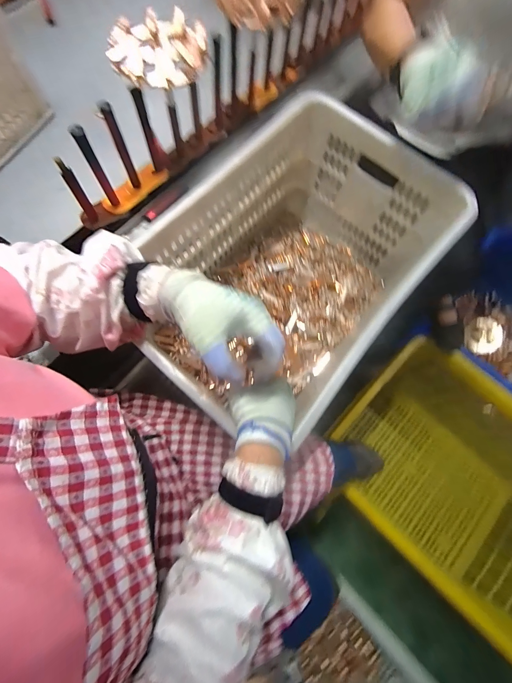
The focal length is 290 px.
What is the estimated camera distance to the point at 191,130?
0.59 meters

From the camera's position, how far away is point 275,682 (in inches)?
35.80

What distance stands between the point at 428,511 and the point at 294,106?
4.658 ft

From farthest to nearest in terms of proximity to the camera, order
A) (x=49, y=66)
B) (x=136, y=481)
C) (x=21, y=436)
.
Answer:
(x=49, y=66), (x=136, y=481), (x=21, y=436)

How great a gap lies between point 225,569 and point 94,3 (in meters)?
1.24

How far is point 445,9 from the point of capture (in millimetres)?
508

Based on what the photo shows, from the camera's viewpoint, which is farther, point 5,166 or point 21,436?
point 5,166

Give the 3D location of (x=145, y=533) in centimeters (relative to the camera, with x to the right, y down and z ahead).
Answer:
(-10.0, 17.3, 26.5)

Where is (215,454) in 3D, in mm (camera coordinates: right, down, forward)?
(-61, 169, 439)

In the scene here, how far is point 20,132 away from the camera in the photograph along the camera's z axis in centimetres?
59.1

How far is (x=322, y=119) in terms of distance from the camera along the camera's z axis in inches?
20.70

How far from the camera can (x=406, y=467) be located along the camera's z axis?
1.25 m

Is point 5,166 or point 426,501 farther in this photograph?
point 426,501

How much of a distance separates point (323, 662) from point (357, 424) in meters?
0.78

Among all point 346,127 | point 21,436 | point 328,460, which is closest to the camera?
point 21,436

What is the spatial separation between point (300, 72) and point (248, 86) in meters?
0.14

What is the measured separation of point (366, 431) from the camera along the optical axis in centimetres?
129.5

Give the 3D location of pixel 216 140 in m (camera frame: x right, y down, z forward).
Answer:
(-0.081, -0.412, 0.604)

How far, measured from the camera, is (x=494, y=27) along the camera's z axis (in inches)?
19.52

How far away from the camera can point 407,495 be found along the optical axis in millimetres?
1212

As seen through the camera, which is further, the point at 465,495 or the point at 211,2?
the point at 465,495

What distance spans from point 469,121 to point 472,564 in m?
1.37

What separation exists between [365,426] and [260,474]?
1.14m
